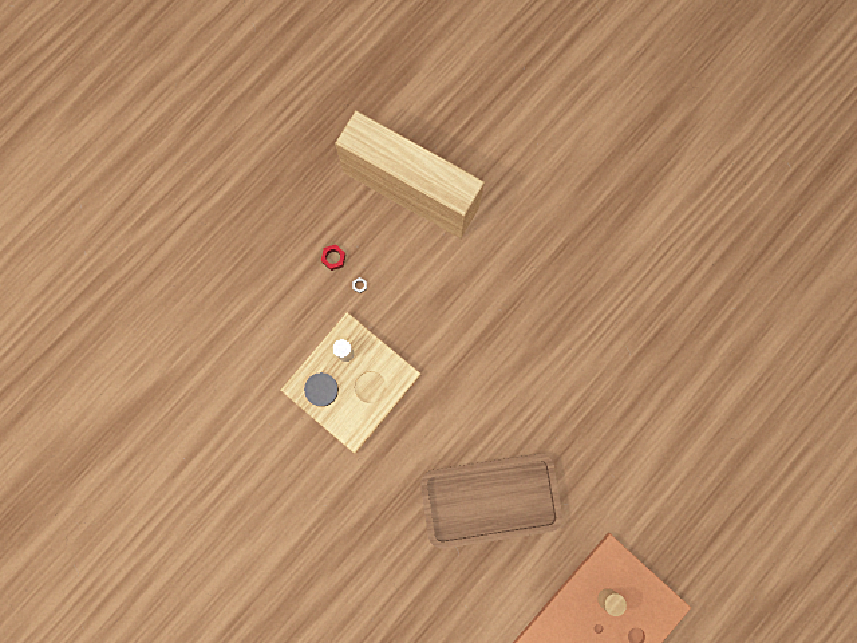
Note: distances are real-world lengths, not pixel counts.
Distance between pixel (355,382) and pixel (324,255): 9.6 cm
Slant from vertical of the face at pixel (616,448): 90 degrees
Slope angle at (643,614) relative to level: 0 degrees
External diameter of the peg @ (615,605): 1.4 cm
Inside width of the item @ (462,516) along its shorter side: 4.4 cm
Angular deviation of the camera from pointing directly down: 9 degrees
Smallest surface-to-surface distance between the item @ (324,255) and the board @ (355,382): 3.5 cm
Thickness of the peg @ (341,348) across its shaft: 1.2 cm
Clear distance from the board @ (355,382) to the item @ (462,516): 4.7 cm
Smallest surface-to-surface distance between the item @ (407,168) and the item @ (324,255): 5.1 cm
